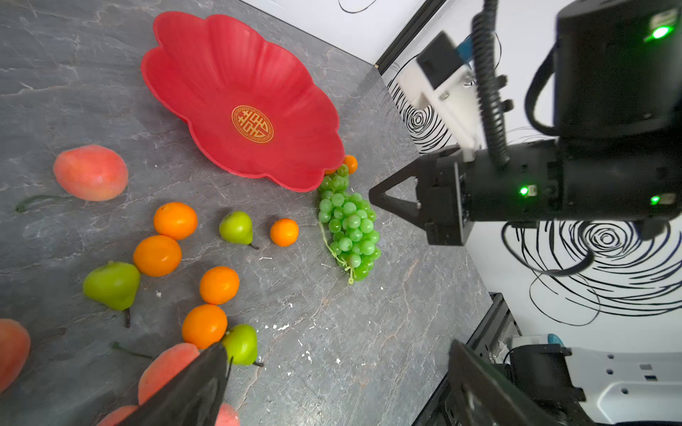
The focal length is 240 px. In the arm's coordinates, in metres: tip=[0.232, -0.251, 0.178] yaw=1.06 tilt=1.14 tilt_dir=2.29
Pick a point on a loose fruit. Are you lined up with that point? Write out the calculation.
Loose fruit: at (175, 220)
Where the gripper would land, going straight down: (219, 367)
Gap right in the picture ≈ -0.070 m
Gap up in the picture ≈ 0.103 m
Picture right, in the arm's axes = (cos(yaw), sin(yaw)) = (cos(1.06), sin(1.06)) = (0.489, 0.872)
Picture up, in the arm's axes = (-sin(yaw), cos(yaw)) = (-0.872, 0.489)
Move = gap right × picture right + gap up × picture up = -0.070 × (0.489, 0.872) + 0.103 × (-0.872, 0.489) = (-0.124, -0.011) m
Goal = tip + move = (0.232, -0.251) + (-0.124, -0.011) = (0.108, -0.262) m
Length of the move = √((-0.124)² + (-0.011)²) = 0.124 m
Lined up (within 0.02 m)? 0.124 ≥ 0.02, so no
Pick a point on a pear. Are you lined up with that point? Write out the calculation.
Pear: at (240, 344)
Where the gripper would land, going straight down: (219, 367)
Gap right in the picture ≈ 0.006 m
Gap up in the picture ≈ 0.015 m
Picture right, in the arm's axes = (cos(yaw), sin(yaw)) = (cos(1.06), sin(1.06)) = (0.489, 0.872)
Picture up, in the arm's axes = (-sin(yaw), cos(yaw)) = (-0.872, 0.489)
Move = gap right × picture right + gap up × picture up = 0.006 × (0.489, 0.872) + 0.015 × (-0.872, 0.489) = (-0.010, 0.013) m
Goal = tip + move = (0.232, -0.251) + (-0.010, 0.013) = (0.222, -0.238) m
Length of the move = √((-0.010)² + 0.013²) = 0.016 m
Lined up (within 0.02 m)? 0.016 < 0.02, so yes
